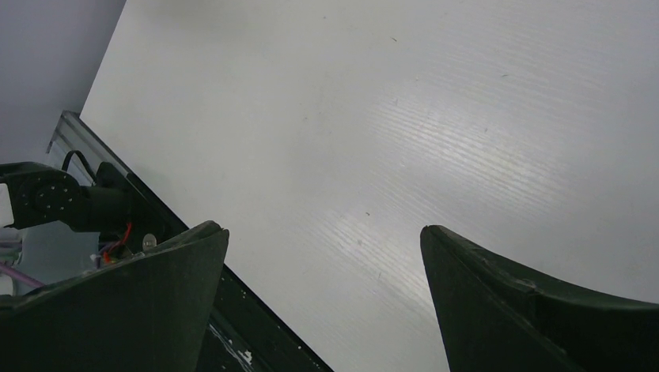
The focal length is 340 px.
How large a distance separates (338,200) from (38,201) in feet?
1.135

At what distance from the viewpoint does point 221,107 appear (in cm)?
43.5

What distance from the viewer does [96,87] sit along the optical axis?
594mm

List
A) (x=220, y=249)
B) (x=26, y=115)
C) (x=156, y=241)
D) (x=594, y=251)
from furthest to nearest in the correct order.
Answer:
(x=26, y=115) > (x=156, y=241) > (x=594, y=251) > (x=220, y=249)

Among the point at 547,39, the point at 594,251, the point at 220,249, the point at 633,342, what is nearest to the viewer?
the point at 633,342

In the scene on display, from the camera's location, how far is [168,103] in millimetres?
490

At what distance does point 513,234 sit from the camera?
0.859 feet

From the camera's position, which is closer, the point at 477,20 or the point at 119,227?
the point at 477,20

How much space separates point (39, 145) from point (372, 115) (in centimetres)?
67.9

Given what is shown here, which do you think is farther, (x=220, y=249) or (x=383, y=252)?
(x=383, y=252)

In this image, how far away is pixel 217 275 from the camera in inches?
5.55

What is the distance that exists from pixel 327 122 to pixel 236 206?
149mm

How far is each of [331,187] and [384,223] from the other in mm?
66

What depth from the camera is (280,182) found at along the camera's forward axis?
0.376 meters

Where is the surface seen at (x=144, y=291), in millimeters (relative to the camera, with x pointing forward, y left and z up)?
(84, 46, -26)

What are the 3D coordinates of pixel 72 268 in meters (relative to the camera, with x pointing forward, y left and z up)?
(0.567, 0.434, -0.139)

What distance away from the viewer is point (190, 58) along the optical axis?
477 millimetres

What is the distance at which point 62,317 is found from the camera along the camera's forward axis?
0.191ft

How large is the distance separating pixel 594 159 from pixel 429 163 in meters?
0.117

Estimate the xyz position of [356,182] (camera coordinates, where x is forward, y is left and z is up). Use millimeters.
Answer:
(332, -26, 4)

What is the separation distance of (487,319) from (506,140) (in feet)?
0.727

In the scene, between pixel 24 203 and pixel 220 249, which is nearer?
pixel 220 249

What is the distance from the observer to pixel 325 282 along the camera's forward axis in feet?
1.104
